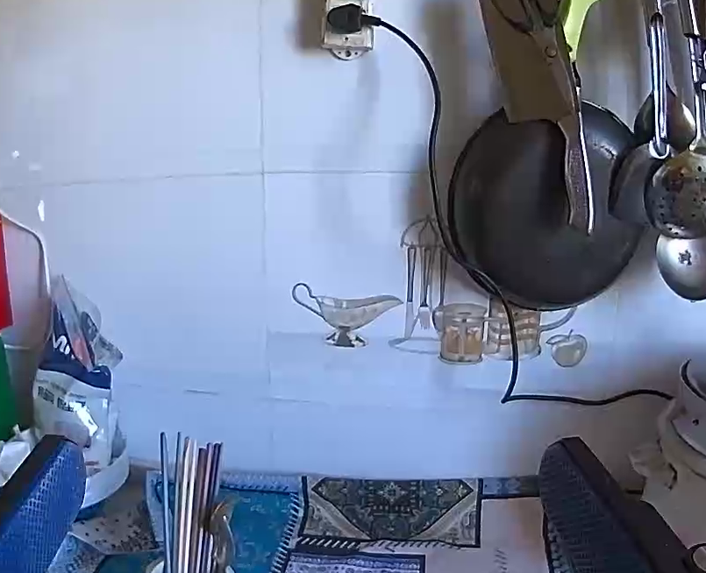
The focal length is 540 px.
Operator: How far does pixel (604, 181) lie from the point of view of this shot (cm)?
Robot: 51.6 centimetres
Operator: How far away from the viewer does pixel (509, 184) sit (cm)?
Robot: 52.9 centimetres
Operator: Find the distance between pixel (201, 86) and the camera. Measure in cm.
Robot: 62.3 centimetres
